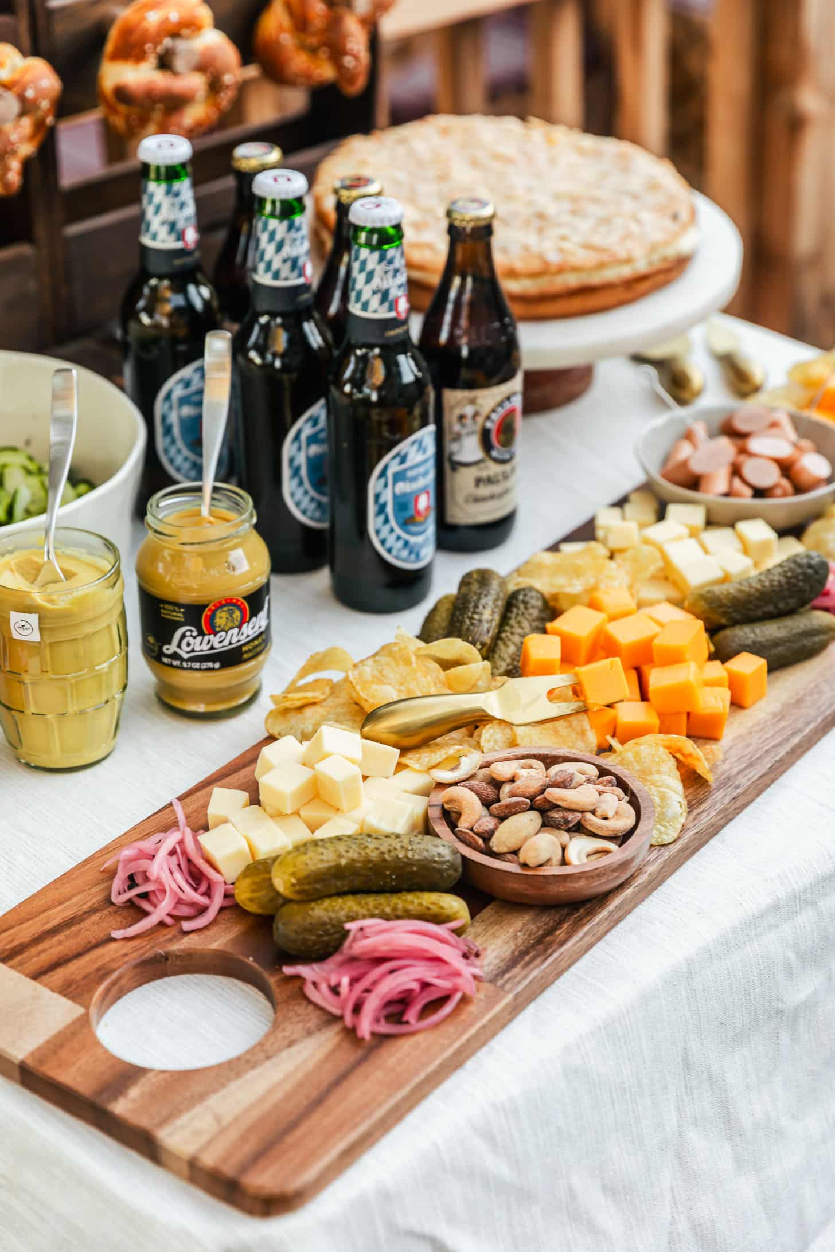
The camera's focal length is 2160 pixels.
<question>Are the camera and the glass jar of mustard near x=204, y=600 separated by more than 200 cm? (Y/N)</question>
<answer>N</answer>
<question>Are the camera and the green glass beer bottle near x=381, y=430 separated by more than 80 cm? (Y/N)</question>
<answer>Y</answer>
<question>Need to know the nearer one: the spot at x=403, y=470 or the spot at x=234, y=1060.</question>
<answer>When the spot at x=403, y=470 and the spot at x=234, y=1060 are compared by distance to the camera, the closer is the spot at x=234, y=1060.</answer>
